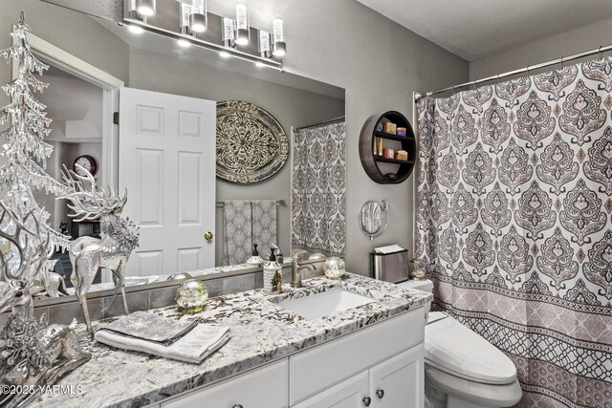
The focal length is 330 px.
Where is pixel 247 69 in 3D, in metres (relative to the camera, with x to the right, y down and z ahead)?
(-0.28, -0.64, 1.55)

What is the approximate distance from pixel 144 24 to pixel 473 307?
234 cm

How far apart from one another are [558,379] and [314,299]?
1.43 m

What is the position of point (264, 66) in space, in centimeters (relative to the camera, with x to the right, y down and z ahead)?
(-20, -67, 160)

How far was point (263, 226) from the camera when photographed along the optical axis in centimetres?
160

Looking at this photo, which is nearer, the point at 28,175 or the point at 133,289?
the point at 28,175

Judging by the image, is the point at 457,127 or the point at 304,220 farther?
the point at 457,127

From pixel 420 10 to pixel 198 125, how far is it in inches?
64.2

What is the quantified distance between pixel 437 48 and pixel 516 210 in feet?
4.72

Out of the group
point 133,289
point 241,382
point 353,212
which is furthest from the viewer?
point 353,212

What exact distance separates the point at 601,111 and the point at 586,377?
1344 mm

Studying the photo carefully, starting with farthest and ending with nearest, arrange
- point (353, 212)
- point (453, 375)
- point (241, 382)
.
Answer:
point (353, 212) > point (453, 375) > point (241, 382)

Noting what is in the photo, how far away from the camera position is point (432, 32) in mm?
2357

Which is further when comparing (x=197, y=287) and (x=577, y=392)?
(x=577, y=392)

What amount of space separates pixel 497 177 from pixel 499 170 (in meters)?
0.04

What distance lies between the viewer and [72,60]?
1126 mm

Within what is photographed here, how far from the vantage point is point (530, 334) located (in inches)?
73.8

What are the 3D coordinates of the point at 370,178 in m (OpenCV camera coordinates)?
(0.41, -0.16, 2.08)

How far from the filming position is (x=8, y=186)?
1021mm

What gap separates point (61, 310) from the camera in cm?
112

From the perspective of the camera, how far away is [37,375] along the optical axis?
29.8 inches

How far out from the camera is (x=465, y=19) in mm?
2189

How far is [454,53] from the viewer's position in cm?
271
